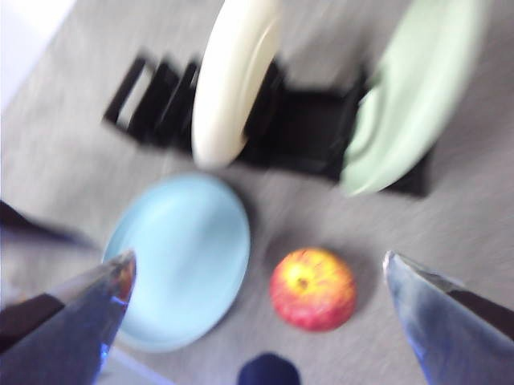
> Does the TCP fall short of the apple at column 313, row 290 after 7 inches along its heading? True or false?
false
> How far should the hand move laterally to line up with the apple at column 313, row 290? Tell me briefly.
It's 1.6 inches to the right.
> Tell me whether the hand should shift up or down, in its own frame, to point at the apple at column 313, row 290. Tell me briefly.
Move the gripper down.
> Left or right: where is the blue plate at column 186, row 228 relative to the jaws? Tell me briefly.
It's left for the blue plate at column 186, row 228.
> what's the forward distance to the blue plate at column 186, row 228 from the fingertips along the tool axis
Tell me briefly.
It's 11.1 inches.
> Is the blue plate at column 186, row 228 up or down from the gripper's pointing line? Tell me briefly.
It's down.
